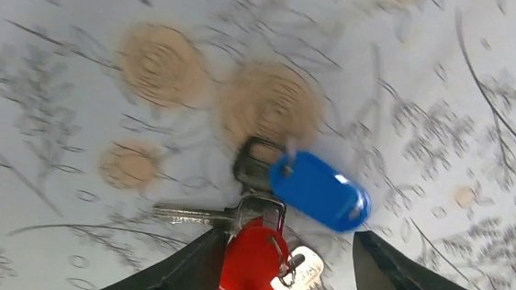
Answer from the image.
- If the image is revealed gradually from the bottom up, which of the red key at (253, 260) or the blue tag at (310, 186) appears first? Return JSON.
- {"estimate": "the red key"}
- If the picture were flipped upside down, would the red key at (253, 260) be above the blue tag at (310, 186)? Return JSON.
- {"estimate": "yes"}
